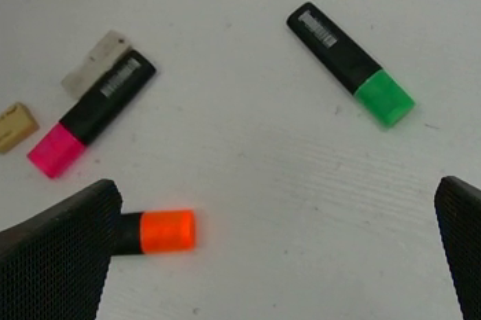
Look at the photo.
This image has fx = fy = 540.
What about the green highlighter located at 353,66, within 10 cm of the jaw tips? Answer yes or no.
no
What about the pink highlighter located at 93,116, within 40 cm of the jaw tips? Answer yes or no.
yes
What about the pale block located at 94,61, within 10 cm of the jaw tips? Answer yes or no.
no
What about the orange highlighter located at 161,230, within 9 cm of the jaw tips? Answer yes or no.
no
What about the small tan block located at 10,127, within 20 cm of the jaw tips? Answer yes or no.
no
